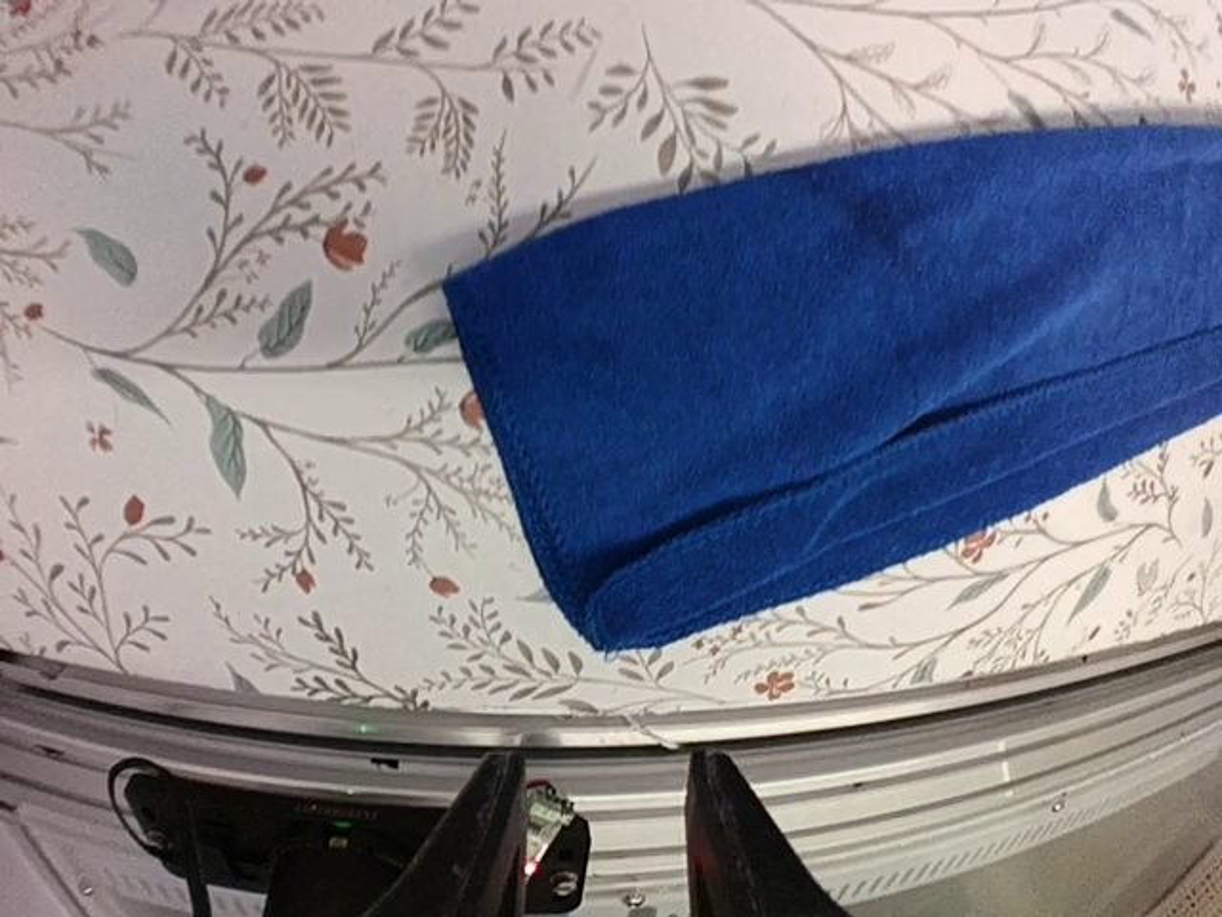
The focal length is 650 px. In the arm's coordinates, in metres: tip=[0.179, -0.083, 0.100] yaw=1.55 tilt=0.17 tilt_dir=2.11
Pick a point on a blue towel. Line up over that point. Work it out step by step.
Blue towel: pixel (760, 390)
Spot straight below the gripper: (557, 517)
Offset right in the picture ≈ 0.057 m
Offset up in the picture ≈ 0.035 m
Picture right, in the arm's axes = (cos(yaw), sin(yaw)) = (cos(1.55), sin(1.55)) = (0.021, 1.000)
Picture up, in the arm's axes = (-sin(yaw), cos(yaw)) = (-1.000, 0.021)
Move = offset right × picture right + offset up × picture up = 0.057 × (0.021, 1.000) + 0.035 × (-1.000, 0.021) = (-0.034, 0.058) m
New position = tip + move = (0.179, -0.083) + (-0.034, 0.058) = (0.145, -0.025) m
Length of the move = √((-0.034)² + 0.058²) = 0.067 m
Lined up before moving (within 0.02 m)? 0.067 ≥ 0.02, so no
